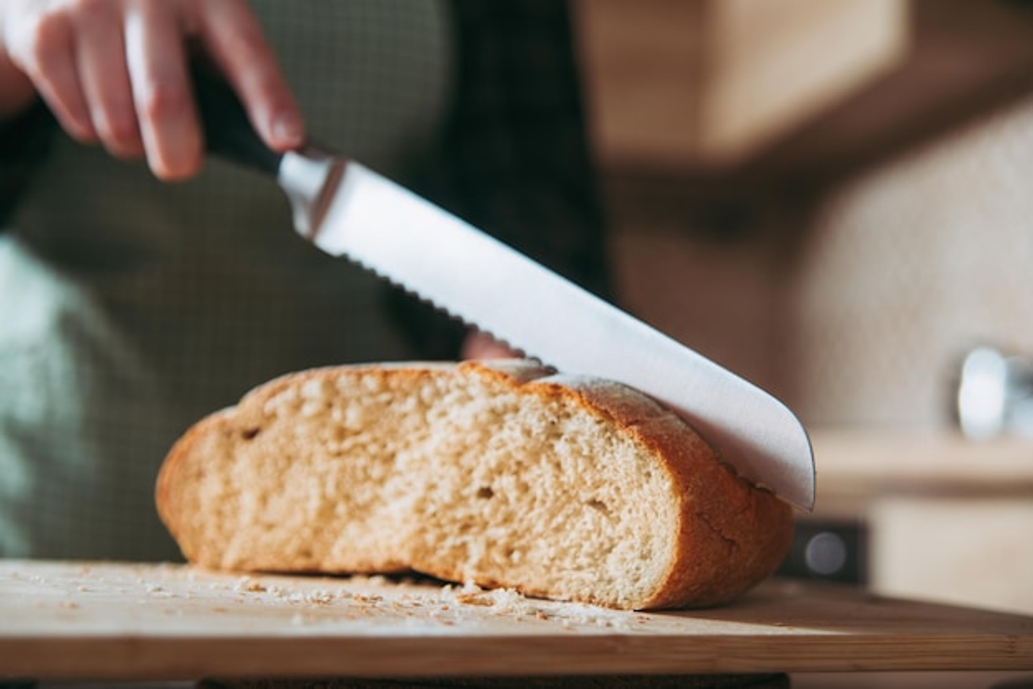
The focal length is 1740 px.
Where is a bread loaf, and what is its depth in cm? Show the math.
Pixel: (469, 485)
Edge pixels: (167, 460), (791, 515)
Span in pixels = sqrt((791 - 167)**2 + (515 - 460)**2) = 626 px
Real span ~ 21.4 cm
Distance from the camera = focal length * real span / span in pixels = 1740 * 21.4 / 626 = 59.5 cm
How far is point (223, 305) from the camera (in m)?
0.77
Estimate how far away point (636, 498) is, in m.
0.56
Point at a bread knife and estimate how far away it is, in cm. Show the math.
Pixel: (515, 295)
Edge pixels: (198, 107), (812, 468)
Span in pixels = sqrt((812 - 198)**2 + (468 - 107)**2) = 712 px
Real span ~ 25.2 cm
Distance from the camera = focal length * real span / span in pixels = 1740 * 25.2 / 712 = 61.6 cm
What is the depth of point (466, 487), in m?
0.60
